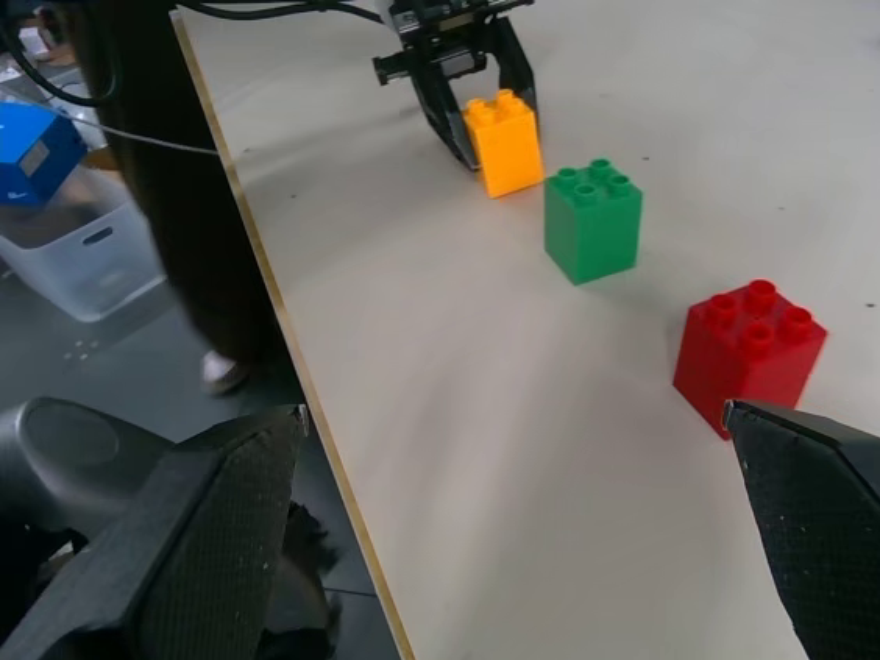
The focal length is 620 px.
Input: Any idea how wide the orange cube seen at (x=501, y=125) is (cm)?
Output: ~3.3 centimetres
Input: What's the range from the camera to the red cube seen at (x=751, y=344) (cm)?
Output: ~18.5 centimetres
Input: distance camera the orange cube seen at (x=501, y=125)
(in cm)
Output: ~30.5 centimetres
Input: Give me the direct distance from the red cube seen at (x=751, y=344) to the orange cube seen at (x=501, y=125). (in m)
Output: ~0.180 metres
